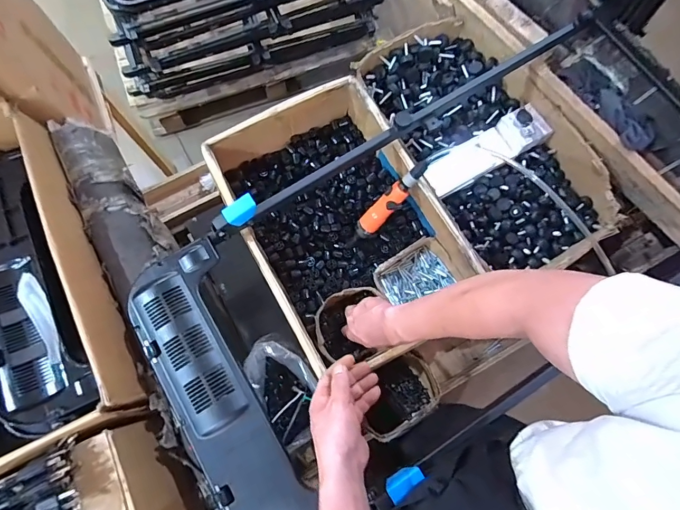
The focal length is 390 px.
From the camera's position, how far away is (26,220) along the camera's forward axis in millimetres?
677

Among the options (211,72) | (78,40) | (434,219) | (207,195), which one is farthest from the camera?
(78,40)

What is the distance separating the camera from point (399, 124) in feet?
2.27

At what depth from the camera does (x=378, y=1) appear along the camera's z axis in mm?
1640

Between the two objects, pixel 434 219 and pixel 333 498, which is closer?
pixel 333 498

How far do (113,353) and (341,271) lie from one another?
44.9 centimetres

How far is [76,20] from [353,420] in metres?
2.54

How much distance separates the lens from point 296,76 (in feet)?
5.64

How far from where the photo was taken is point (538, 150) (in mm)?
846

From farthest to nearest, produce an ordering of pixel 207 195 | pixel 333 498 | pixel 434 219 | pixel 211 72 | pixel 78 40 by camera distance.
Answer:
pixel 78 40 → pixel 211 72 → pixel 207 195 → pixel 434 219 → pixel 333 498

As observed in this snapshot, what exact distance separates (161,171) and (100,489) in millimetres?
1079

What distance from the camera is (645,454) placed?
0.24 m

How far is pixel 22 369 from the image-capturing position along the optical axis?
1.971ft

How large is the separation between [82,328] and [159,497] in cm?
28.4

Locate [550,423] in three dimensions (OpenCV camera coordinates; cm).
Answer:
(24.8, 19.8, 46.0)

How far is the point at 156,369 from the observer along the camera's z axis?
0.58 m

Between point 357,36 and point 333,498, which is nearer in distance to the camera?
point 333,498

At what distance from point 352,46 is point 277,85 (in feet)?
1.20

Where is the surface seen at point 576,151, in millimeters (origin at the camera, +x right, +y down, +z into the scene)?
(493, -215, 812)

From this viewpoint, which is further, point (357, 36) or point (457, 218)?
point (357, 36)

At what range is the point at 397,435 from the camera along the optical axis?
2.357 feet

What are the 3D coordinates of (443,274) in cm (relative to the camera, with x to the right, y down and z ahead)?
(21.6, 4.0, 81.4)

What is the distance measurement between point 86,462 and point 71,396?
105 millimetres
